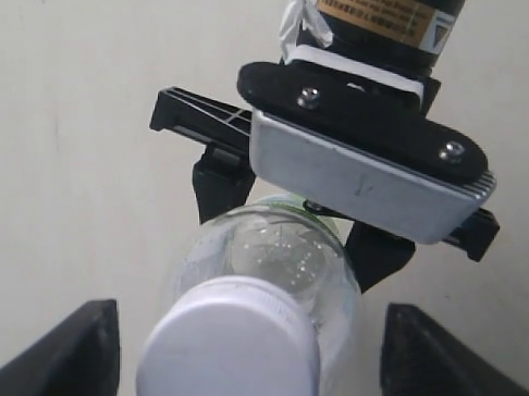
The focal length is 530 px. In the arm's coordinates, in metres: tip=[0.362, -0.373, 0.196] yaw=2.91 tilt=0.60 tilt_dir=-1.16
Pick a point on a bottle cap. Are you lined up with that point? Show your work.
Bottle cap: pixel (229, 373)
Spot straight below the gripper: (257, 341)
Gap right in the picture: about -0.002 m
Gap up in the picture: about -0.005 m
Picture right, in the arm's axes = (cos(yaw), sin(yaw)) = (cos(2.91), sin(2.91)) = (-0.973, 0.230)
Picture up, in the arm's axes = (-sin(yaw), cos(yaw)) = (-0.230, -0.973)
Move = gap right * picture right + gap up * picture up = -0.002 * (-0.973, 0.230) + (-0.005) * (-0.230, -0.973) = (0.003, 0.004) m
Target = tip + move = (0.362, -0.373) + (0.003, 0.004) = (0.365, -0.369) m
Distance to move = sqrt(0.003^2 + 0.004^2) = 0.005 m
Lined up (within 0.02 m)? 0.005 < 0.02, so yes
